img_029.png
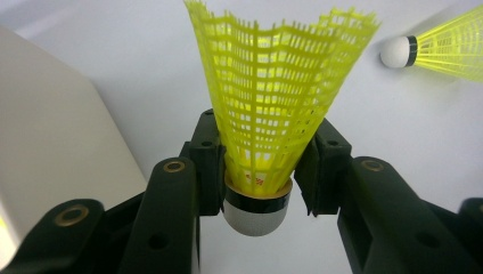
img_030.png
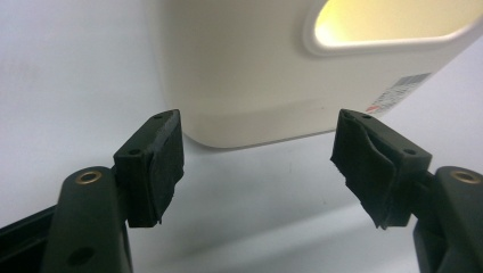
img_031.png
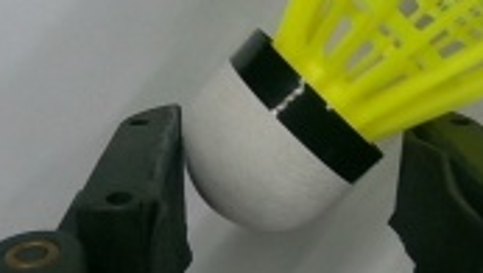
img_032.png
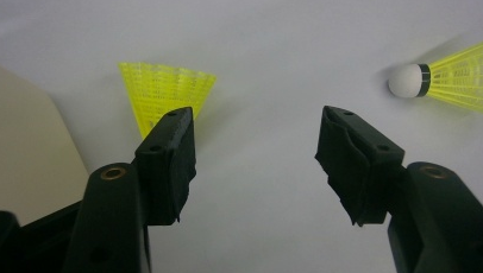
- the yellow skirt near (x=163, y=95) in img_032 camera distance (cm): 15.4
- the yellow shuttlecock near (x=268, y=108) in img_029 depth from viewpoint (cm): 6.4
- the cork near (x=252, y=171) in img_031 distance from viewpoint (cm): 8.1
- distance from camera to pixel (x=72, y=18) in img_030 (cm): 19.5
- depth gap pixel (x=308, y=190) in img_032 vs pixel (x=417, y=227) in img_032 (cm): 14.2
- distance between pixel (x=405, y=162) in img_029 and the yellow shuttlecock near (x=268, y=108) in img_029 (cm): 22.5
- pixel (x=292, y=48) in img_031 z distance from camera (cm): 7.9
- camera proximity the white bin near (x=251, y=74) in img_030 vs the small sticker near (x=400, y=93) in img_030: white bin
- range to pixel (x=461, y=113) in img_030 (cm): 22.8
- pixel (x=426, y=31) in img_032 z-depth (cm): 23.3
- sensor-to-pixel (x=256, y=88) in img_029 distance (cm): 6.1
